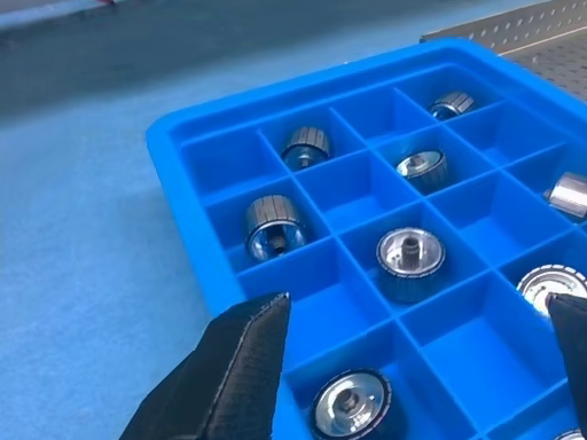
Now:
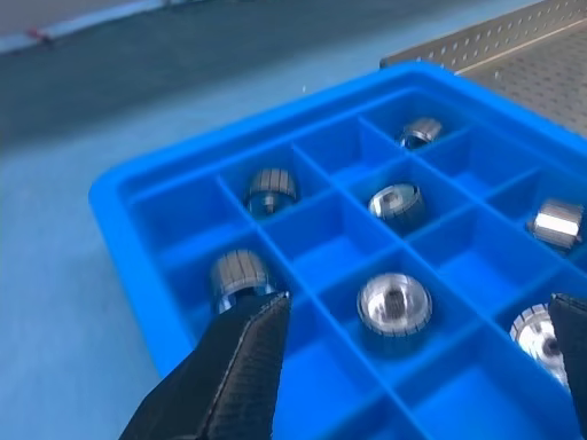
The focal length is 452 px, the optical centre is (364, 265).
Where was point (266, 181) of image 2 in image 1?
[303, 138]
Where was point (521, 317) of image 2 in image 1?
[529, 275]
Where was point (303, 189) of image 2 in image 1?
[337, 147]
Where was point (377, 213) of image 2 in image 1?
[403, 173]
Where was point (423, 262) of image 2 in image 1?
[441, 217]
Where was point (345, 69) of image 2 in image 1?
[387, 46]
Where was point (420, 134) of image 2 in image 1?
[451, 107]
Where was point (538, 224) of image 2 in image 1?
[555, 193]
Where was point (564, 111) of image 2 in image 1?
out of view
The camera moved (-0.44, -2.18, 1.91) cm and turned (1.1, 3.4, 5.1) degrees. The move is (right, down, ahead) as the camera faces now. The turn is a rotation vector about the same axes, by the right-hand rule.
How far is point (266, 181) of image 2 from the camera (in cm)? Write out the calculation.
Same point in image 1: (303, 138)
Lens distortion: small
Corrected for the turn = (303, 138) rotated by (-1.1, -3.4, -5.1) degrees = (265, 153)
Parallax in y = 153 − 181 = -28 px
Pixels from centre = 153 − 265 = -112 px
Depth = (focal length × move down − pixels from centre × move ahead) ÷ parallax = (452 × (-2.18) − (-112) × 1.91) ÷ (-28) = (-985.36 − (-213.92)) ÷ (-28) = -771.44 ÷ (-28) = 27.6 cm
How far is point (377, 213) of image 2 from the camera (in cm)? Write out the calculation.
Same point in image 1: (403, 173)
Lens distortion: small
Corrected for the turn = (403, 173) rotated by (-1.1, -3.4, -5.1) degrees = (368, 180)
Parallax in y = 180 − 213 = -33 px
Pixels from centre = 180 − 265 = -85 px
Depth = (focal length × move down − pixels from centre × move ahead) ÷ parallax = (452 × (-2.18) − (-85) × 1.91) ÷ (-33) = (-985.36 − (-162.35)) ÷ (-33) = -823.01 ÷ (-33) = 24.9 cm
